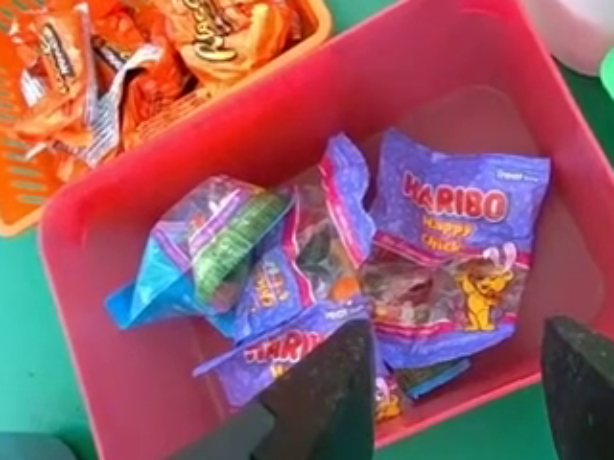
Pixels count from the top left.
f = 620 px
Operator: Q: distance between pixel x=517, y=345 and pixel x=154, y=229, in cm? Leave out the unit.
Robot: 14.4
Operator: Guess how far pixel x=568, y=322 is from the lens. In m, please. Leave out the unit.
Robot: 0.096
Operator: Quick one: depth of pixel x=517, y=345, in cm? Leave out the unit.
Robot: 22.6
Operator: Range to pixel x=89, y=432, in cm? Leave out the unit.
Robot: 29.2
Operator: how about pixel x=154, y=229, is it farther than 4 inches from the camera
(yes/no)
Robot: Yes.
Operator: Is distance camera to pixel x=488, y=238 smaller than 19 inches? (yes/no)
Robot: Yes.
